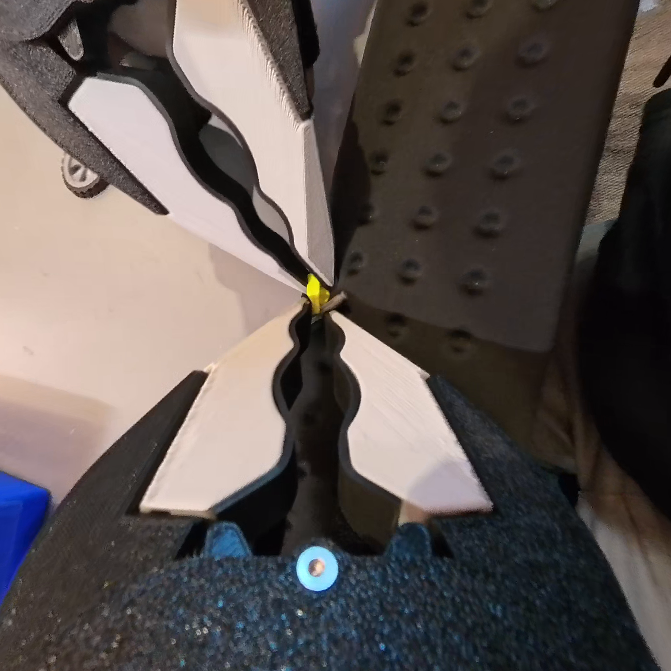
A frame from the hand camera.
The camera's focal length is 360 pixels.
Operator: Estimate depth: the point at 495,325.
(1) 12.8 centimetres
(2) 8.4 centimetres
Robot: 1
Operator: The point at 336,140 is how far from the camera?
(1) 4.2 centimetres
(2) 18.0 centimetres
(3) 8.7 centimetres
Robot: 2
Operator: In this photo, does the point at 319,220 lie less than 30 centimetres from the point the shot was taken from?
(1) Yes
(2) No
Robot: 1
